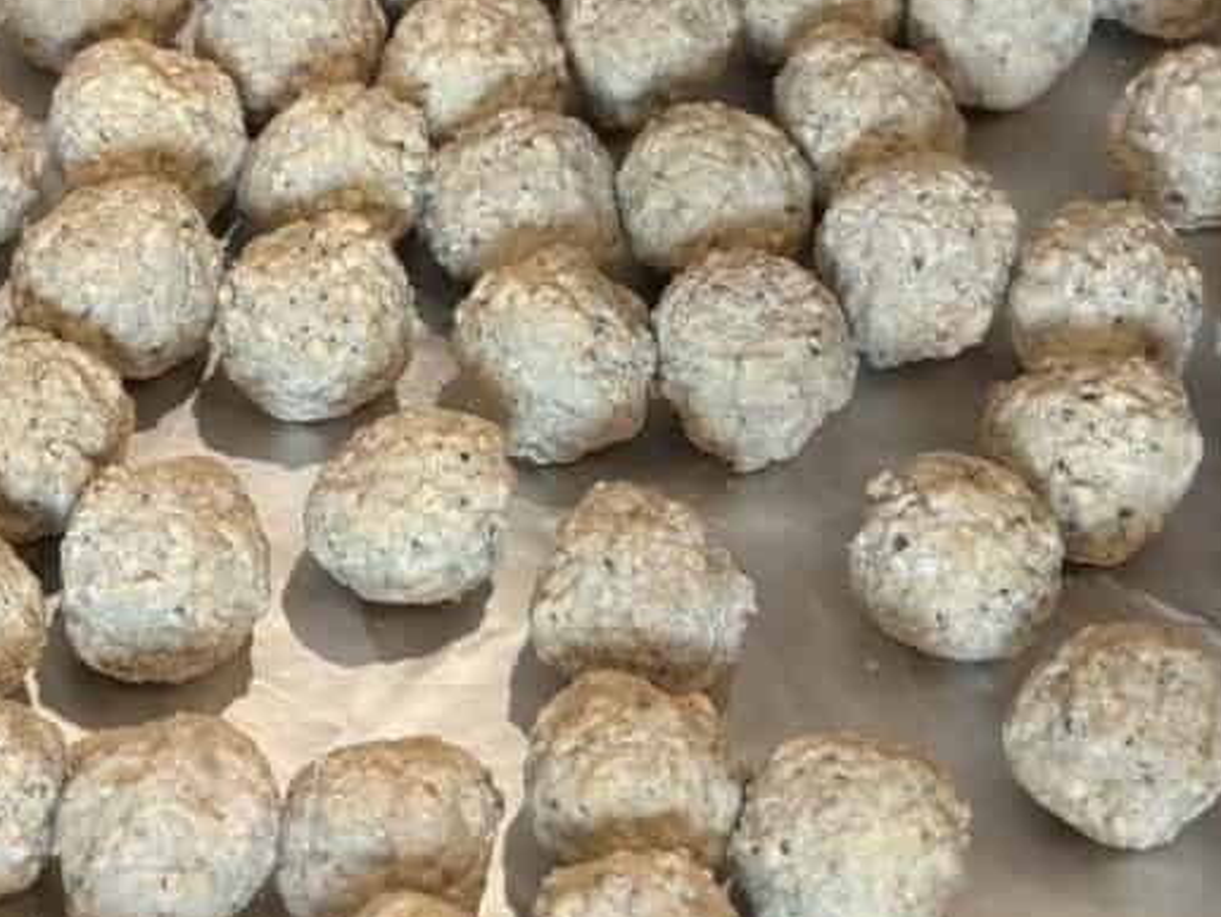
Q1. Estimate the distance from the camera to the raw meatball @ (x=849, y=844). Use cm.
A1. 70.3 centimetres

